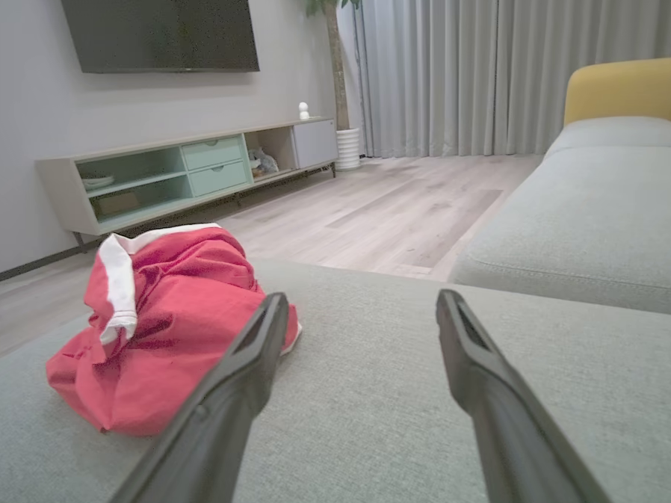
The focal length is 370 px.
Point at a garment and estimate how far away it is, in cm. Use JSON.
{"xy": [170, 319], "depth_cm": 28.1}
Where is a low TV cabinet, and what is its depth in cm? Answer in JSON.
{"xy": [192, 170], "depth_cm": 203.3}
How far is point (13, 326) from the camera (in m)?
1.263
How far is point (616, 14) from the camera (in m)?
2.565
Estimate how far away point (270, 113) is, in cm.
285.6
